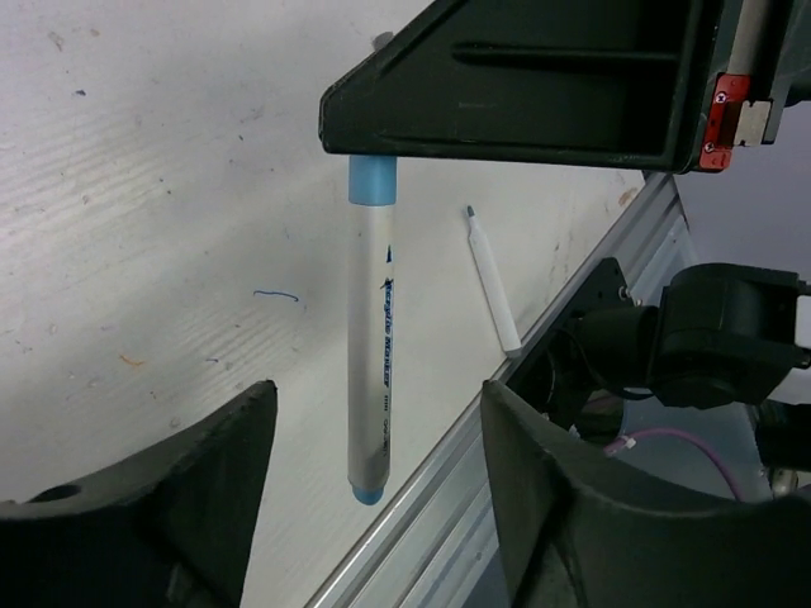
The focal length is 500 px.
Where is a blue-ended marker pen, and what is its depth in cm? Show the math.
Position in the image: (369, 342)
Endpoints: (347, 329), (392, 330)
Apparent span = sqrt((392 - 347)^2 + (330 - 329)^2) = 45 px
Physical span: about 1.2 cm
Depth = focal length * physical span / apparent span = 500 * 1.2 / 45 = 13.3 cm
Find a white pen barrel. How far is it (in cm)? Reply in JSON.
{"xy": [492, 281], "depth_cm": 34.7}
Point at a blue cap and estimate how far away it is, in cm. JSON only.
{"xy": [371, 177], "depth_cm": 12.5}
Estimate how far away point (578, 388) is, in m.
0.388
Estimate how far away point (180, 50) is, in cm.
22.3
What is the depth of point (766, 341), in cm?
28.2
